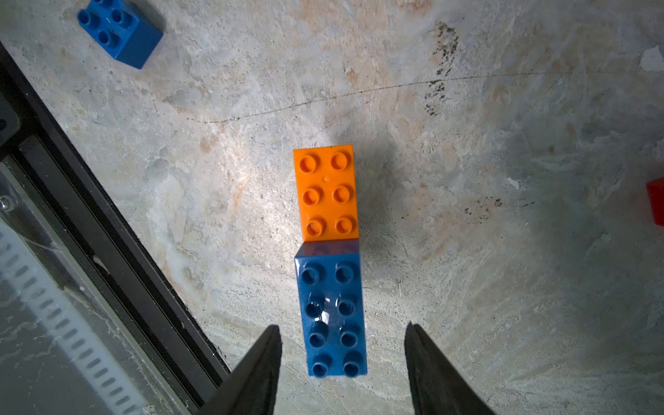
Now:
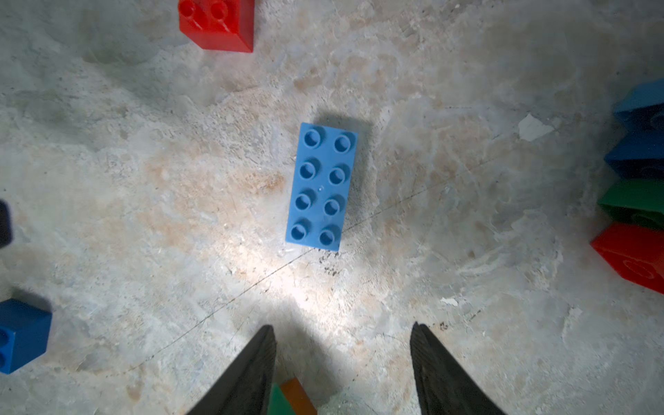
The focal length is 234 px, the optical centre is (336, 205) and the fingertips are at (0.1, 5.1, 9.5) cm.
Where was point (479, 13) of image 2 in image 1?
out of view
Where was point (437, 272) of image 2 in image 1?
[516, 152]
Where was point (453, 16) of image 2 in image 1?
out of view
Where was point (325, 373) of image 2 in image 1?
[381, 201]
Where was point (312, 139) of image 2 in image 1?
out of view
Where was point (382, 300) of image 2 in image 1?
[460, 157]
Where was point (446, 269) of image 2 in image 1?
[525, 153]
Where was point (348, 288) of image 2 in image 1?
[437, 132]
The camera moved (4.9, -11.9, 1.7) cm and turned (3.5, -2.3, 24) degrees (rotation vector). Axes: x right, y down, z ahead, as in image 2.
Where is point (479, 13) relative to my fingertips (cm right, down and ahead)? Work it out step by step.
Match in image 1: out of view, so can't triangulate
Depth ≈ 13.3 cm
Right of the camera ≈ 8.1 cm
Down from the camera ≈ -10.2 cm
Offset = (right, down, depth) - fingertips = (8.1, -10.2, 13.3) - (0.1, 5.1, 9.5) = (8.0, -15.3, 3.8) cm
Is that point where the fingertips would close? no
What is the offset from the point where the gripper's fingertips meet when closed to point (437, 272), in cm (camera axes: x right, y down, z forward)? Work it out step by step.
Match in image 1: (516, 152)
Lens distortion: small
Without the rotation = (516, 152) rotated by (-3.5, 2.3, -24) degrees = (492, 94)
Disparity in y = 94 - 272 = -178 px
Pixels from centre = 94 - 205 = -111 px
Depth = (focal length × move down - pixels from centre × move ahead) / disparity = (234 × (-11.9) - (-111) × 1.7) / (-178) = (-2784.6 - (-188.7)) / (-178) = -2595.9 / (-178) = 14.6 cm
Right of the camera ≈ 6.3 cm
Down from the camera ≈ 3.9 cm
Offset = (right, down, depth) - fingertips = (6.3, 3.9, 14.6) - (0.1, 5.1, 9.5) = (6.2, -1.2, 5.1) cm
Is that point where the fingertips would close? no
